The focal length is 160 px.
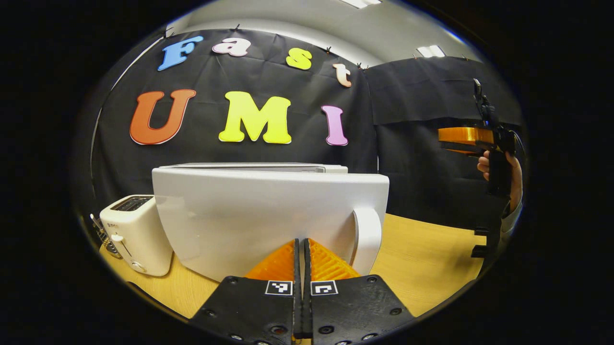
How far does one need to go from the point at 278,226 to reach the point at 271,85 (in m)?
0.811

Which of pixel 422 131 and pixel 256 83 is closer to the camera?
pixel 256 83

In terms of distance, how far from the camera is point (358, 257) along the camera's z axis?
12.3 cm

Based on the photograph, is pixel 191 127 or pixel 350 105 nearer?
pixel 191 127

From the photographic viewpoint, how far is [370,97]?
1.063 meters

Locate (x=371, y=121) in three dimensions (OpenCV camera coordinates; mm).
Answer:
(526, -471, 1063)

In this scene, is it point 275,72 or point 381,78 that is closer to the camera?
point 275,72

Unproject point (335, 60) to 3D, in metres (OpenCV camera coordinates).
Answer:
(0.245, -1.068, 0.910)

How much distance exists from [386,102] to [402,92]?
0.559 feet

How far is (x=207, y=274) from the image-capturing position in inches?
4.95

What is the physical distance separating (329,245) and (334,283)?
0.083m

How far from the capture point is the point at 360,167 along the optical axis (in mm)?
972

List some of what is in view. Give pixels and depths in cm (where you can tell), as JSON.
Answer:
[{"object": "white microwave door", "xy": [268, 218], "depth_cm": 13.1}, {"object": "wire rack", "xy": [113, 248]}, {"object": "white toaster", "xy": [136, 235]}, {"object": "wooden tabletop", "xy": [427, 258]}]

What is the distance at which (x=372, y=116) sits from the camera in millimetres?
1070

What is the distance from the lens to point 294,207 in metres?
0.134

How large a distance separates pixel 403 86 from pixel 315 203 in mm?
1286

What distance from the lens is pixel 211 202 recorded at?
12.1 cm

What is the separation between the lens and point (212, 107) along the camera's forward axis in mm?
515
